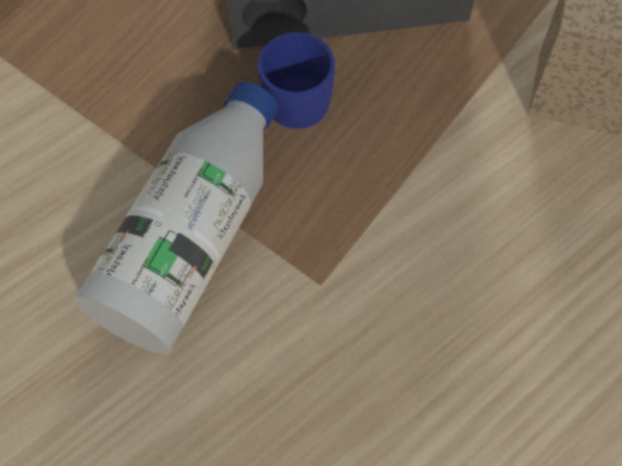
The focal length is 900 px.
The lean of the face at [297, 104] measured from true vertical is 2°.
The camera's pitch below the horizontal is 65°.
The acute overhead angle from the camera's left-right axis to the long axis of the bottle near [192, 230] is 65°.
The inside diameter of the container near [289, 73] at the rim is 4.1 cm.
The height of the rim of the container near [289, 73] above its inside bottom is 4.1 cm.
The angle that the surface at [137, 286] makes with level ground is 13°.
